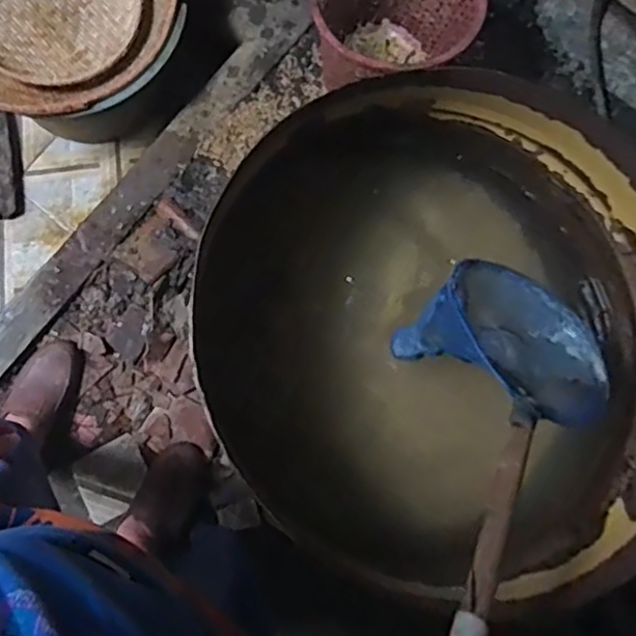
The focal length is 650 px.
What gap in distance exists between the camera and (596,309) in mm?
988

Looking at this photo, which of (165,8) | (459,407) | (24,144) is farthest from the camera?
(24,144)

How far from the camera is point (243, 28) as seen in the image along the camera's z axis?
1400mm

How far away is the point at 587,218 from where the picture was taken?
0.954 metres

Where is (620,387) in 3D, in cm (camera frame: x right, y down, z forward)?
(37.9, 8.0, 95.8)

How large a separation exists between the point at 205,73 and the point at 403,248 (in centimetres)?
73.7

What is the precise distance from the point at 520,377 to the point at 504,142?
329 millimetres

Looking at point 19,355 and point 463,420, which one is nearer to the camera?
point 463,420

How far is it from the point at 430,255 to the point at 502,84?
0.268 meters

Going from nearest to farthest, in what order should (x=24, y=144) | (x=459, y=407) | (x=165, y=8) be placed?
(x=459, y=407), (x=165, y=8), (x=24, y=144)

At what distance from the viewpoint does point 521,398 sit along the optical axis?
749 mm

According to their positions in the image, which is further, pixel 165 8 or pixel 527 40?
pixel 527 40

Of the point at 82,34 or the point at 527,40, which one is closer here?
the point at 82,34

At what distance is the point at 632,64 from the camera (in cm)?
146.0

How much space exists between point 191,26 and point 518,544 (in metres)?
1.199

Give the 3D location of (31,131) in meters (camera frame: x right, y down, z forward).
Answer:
(-0.674, -0.439, 1.411)

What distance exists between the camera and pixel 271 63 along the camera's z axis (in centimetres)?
137.4

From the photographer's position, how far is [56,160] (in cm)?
145.2

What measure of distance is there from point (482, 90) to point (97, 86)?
0.751 metres

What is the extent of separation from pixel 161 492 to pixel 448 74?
0.905 meters

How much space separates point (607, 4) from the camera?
1.418 meters

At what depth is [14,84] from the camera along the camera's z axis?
3.784 ft

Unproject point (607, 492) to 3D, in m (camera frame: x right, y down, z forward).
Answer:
(0.328, 0.195, 0.888)
